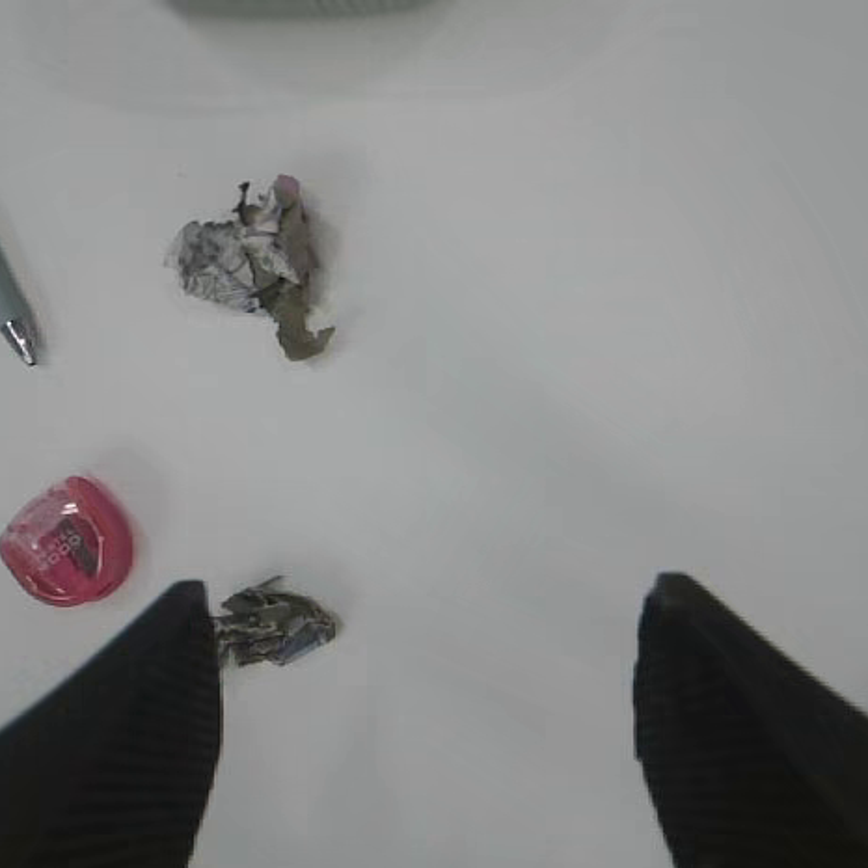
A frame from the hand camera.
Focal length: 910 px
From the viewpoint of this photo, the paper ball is 30 cm away.
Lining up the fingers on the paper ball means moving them 5 cm left and 11 cm down.
